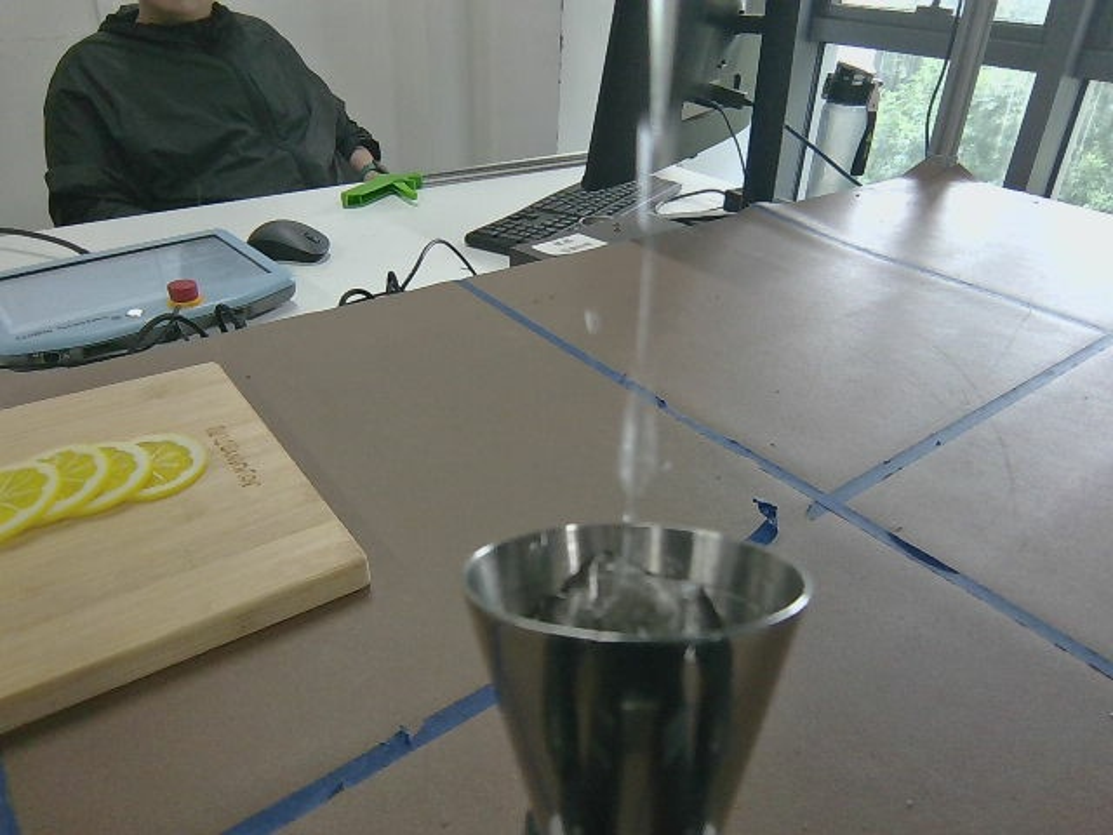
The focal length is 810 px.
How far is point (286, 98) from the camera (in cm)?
149.0
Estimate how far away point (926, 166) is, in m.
1.138
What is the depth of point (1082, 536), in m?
0.439
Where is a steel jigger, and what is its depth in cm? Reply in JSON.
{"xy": [635, 668], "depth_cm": 12.8}
